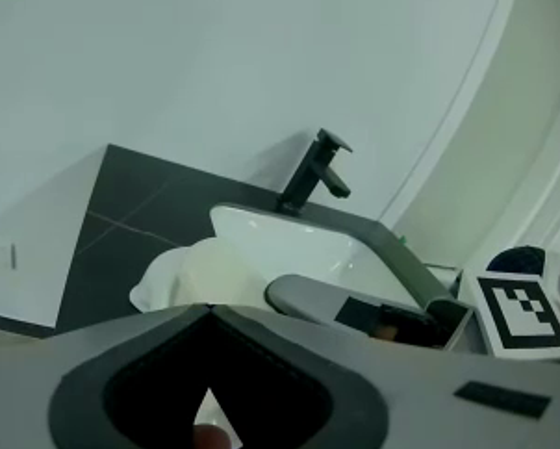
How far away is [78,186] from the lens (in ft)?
1.437

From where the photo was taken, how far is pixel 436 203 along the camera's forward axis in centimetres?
131.8

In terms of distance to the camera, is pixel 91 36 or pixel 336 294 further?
pixel 91 36

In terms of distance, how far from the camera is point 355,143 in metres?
0.652

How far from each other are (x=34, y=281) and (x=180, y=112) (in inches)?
22.02

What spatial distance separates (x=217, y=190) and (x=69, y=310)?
35.1 centimetres

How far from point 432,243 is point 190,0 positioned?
164.5 centimetres

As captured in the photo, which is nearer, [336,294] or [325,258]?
[336,294]

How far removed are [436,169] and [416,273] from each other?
654 mm

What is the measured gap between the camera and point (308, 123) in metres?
0.564

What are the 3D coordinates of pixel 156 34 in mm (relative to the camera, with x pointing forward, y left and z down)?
(340, 181, -295)

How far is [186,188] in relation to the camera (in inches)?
17.59

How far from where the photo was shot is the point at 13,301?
0.539m

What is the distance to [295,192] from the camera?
580 millimetres

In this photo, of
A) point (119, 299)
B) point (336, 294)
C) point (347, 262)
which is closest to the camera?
point (336, 294)

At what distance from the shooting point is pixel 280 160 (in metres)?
0.593

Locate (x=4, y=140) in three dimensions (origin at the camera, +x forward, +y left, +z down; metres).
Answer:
(0.321, 0.471, -0.129)

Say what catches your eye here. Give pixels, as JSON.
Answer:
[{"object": "soap dish", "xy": [175, 273]}]
